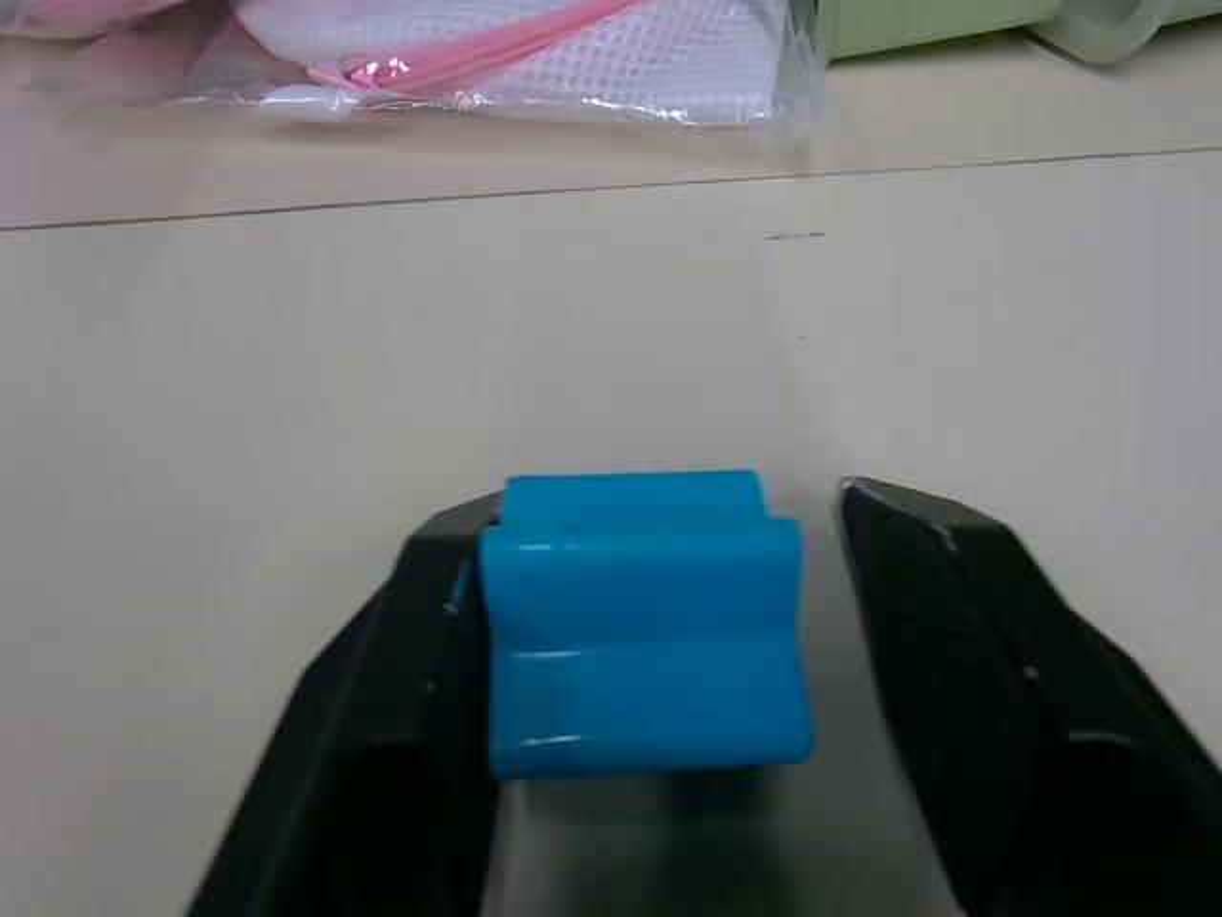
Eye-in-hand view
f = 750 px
### Determine whether the blue block is wider than 1.6 centimetres.
yes

### The blue block is how far from the camera? (Unit: centimetres)
7.4 centimetres

